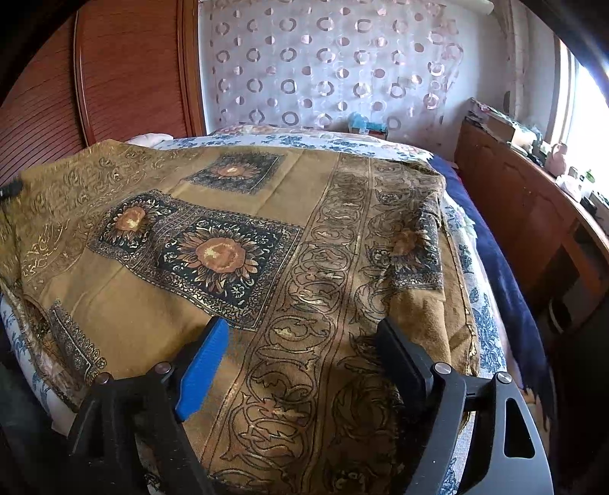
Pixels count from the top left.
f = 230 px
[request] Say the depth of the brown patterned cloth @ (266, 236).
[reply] 0.178 meters
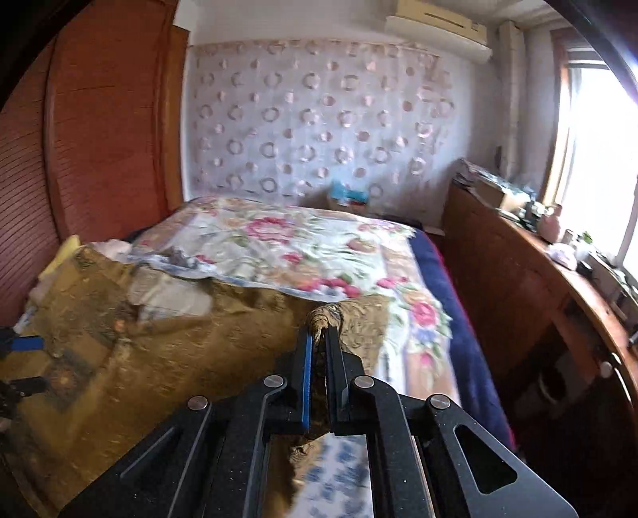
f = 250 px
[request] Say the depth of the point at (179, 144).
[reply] 1.776 meters
